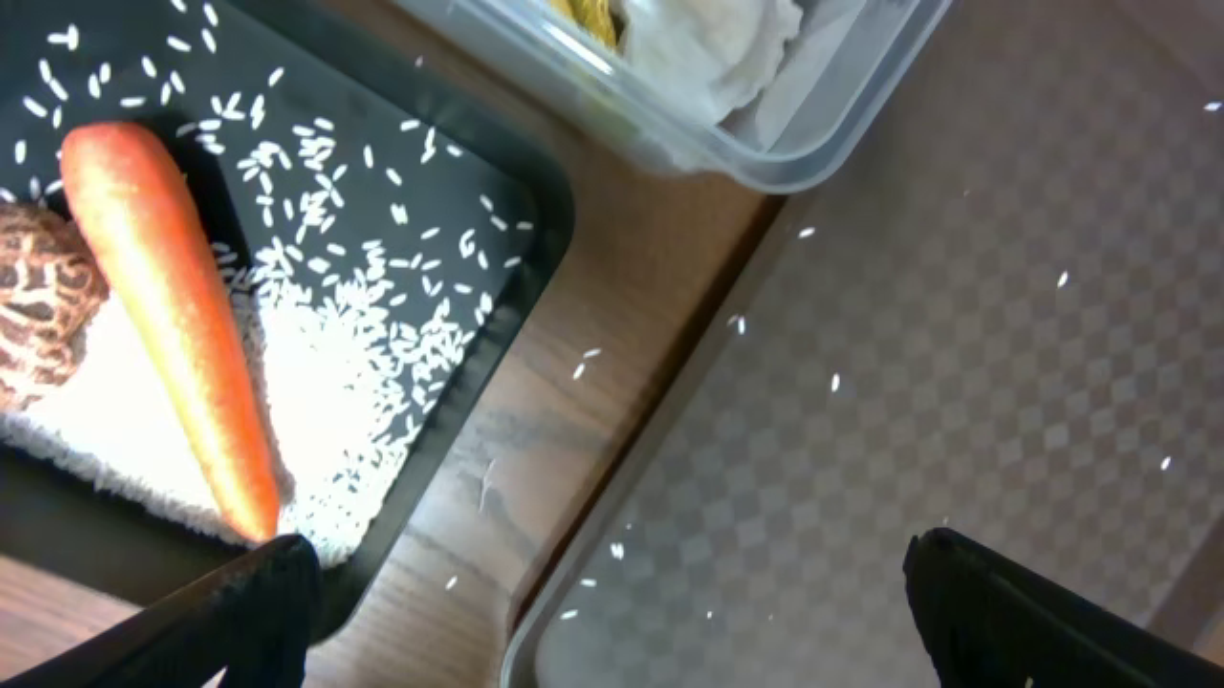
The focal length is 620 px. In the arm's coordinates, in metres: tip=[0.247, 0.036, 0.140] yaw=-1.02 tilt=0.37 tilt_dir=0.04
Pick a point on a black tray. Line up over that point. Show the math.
Black tray: pixel (551, 207)
Where the gripper would land: (542, 379)
Offset right in the image ≈ 0.003 m
Offset up in the image ≈ 0.065 m
Image right, in the arm's axes = (cos(yaw), sin(yaw)) = (cos(-1.02), sin(-1.02)) = (0.523, -0.852)
Image up, in the arm's axes = (-sin(yaw), cos(yaw)) = (0.852, 0.523)
Move = offset right × image right + offset up × image up = 0.003 × (0.523, -0.852) + 0.065 × (0.852, 0.523) = (0.057, 0.031) m
Goal = tip + move = (0.247, 0.036) + (0.057, 0.031) = (0.304, 0.067) m
Distance to move = √(0.057² + 0.031²) = 0.065 m
Lined up already (within 0.02 m)? 0.065 ≥ 0.02, so no
